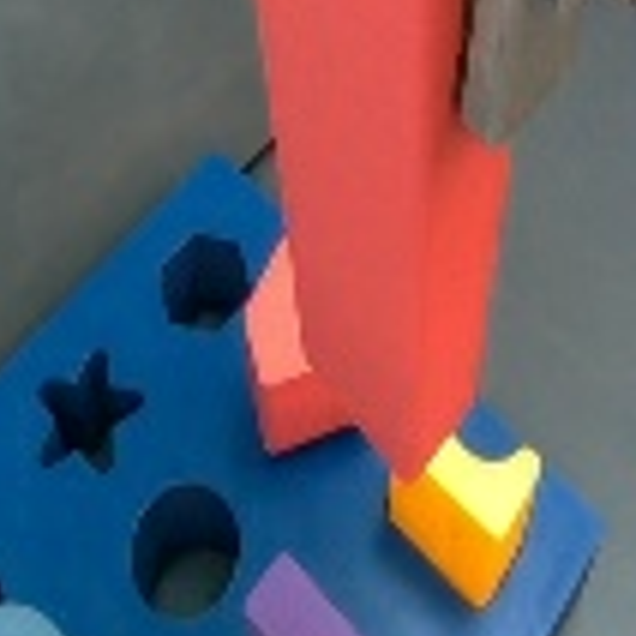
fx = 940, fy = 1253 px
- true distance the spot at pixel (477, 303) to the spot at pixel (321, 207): 1.6 inches
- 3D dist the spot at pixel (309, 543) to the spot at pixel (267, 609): 2.6 inches
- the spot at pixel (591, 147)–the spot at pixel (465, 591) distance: 9.7 inches
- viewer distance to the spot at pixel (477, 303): 7.8 inches
